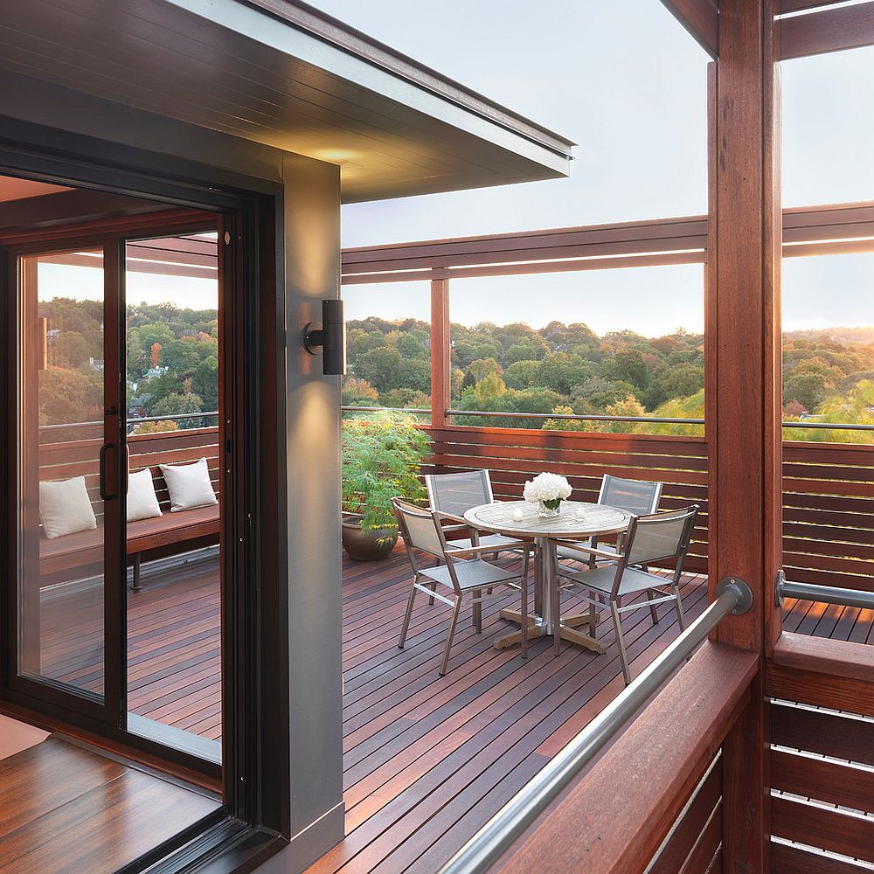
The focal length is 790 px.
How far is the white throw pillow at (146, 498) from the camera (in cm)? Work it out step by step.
Endpoints: (144, 468), (144, 519)
Actual size ≈ 32.7 cm
Size in the image = 519 − 468 = 51 px
Depth = focal length × actual size ÷ size in the image = 790 × 32.7 ÷ 51 = 506.5 cm
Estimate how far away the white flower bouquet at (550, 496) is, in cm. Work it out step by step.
Endpoints: (522, 493), (571, 493)
Actual size ≈ 29.5 cm
Size in the image = 571 − 522 = 49 px
Depth = focal length × actual size ÷ size in the image = 790 × 29.5 ÷ 49 = 475.6 cm
